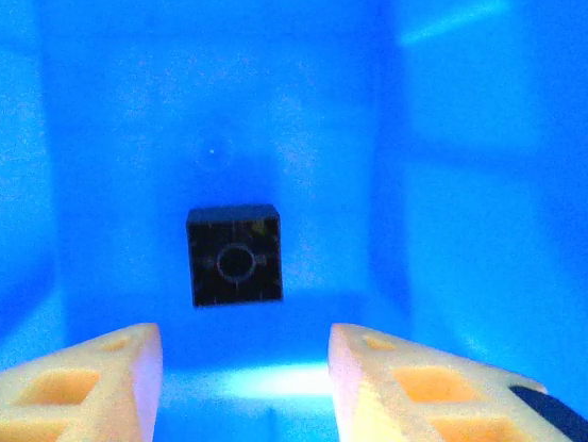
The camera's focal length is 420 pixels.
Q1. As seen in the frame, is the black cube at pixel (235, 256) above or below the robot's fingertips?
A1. Above.

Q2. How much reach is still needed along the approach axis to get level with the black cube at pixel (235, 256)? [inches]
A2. Roughly 2.1 in.

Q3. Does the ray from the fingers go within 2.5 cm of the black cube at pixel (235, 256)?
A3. yes

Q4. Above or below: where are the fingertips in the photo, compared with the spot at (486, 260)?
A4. Below.

